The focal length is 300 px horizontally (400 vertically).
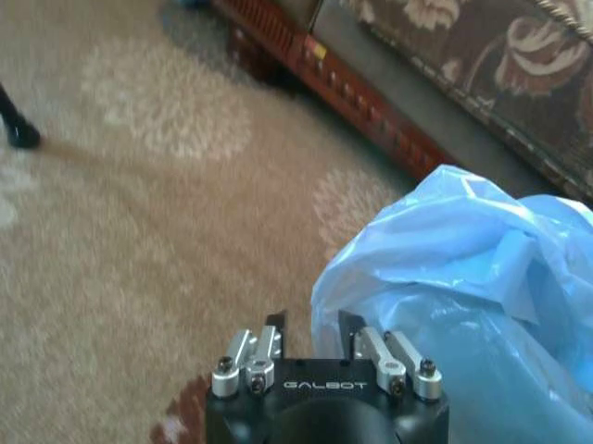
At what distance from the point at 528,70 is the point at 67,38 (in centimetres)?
86.5

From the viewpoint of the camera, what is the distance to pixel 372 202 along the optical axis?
2.554ft

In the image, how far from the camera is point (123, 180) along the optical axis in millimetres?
441

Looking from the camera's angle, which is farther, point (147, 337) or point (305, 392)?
point (147, 337)

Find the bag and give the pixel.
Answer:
(462, 278)

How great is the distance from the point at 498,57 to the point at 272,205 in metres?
0.478

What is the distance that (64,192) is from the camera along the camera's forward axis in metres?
0.383

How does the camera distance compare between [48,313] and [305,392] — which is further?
[48,313]

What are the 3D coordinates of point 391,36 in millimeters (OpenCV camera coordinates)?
(189, -293, 626)

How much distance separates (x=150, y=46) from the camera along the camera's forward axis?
2.250 ft

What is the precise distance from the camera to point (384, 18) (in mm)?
613

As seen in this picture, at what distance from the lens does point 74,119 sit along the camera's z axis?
1.506 feet

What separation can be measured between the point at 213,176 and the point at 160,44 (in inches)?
13.92

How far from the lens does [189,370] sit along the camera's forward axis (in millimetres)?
339

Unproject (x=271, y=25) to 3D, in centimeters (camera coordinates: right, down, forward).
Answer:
(-7.3, -37.5, 75.6)

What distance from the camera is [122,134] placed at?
0.491m

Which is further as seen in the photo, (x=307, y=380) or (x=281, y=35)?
(x=281, y=35)

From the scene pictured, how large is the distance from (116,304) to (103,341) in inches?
1.43
